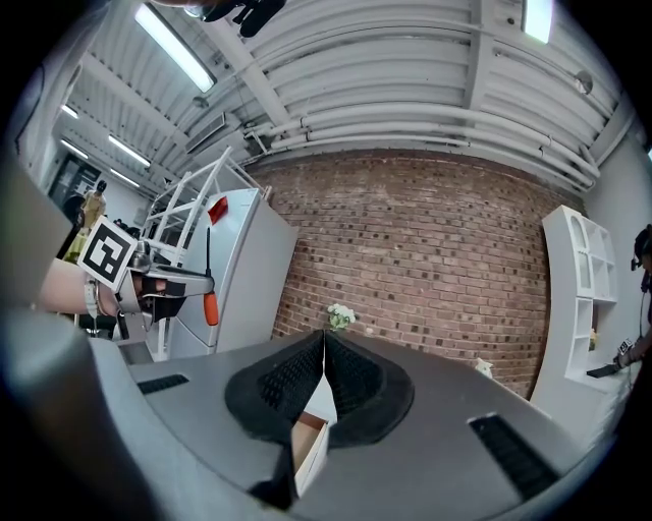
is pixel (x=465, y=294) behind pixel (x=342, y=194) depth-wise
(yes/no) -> No
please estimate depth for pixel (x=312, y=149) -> 154.5 centimetres
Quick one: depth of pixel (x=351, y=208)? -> 119.9 centimetres
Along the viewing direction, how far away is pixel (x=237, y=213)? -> 71.2 centimetres
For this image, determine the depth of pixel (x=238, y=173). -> 123.5 centimetres
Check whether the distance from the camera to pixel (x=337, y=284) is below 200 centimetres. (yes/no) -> Yes
